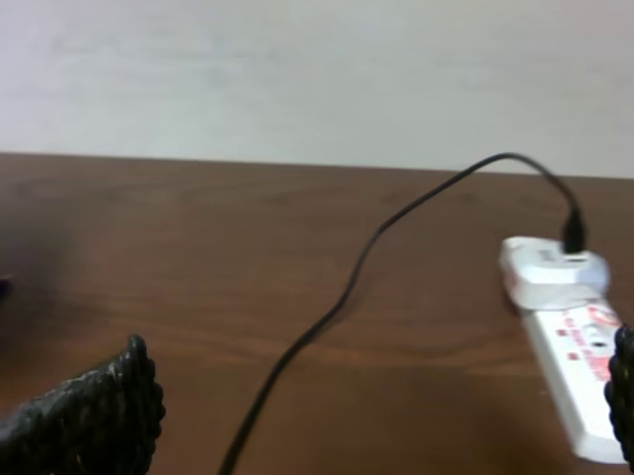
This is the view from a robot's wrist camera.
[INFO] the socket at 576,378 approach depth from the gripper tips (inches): 5.8
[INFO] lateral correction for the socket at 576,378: right
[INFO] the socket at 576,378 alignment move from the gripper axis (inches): 5.0 right / 5.4 down
